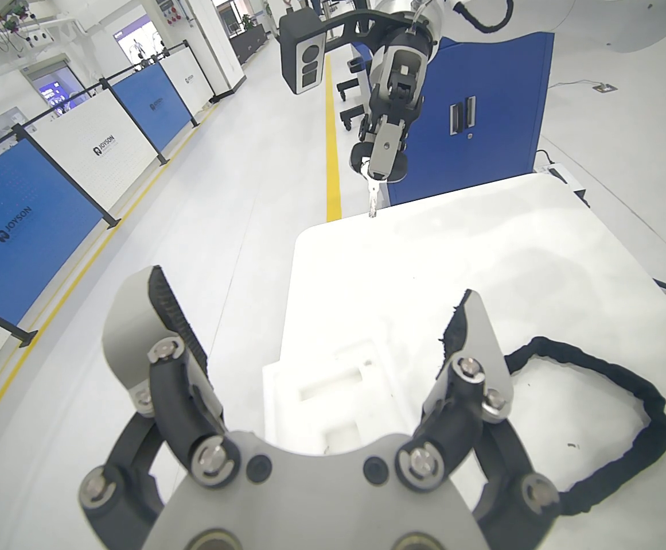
The estimated depth of pixel x=231, y=130 from the camera is 12.2 feet.
The real-world distance between pixel x=250, y=80 and pixel x=345, y=210 is approximately 18.8 feet.
Pixel x=504, y=145 and pixel x=409, y=20 differ in depth, and the closer of them is pixel x=409, y=20.
The distance from the camera to pixel x=250, y=80 is 18.6 feet.
Relative to the camera, pixel x=538, y=302 sits at a depth of 1.4 feet.
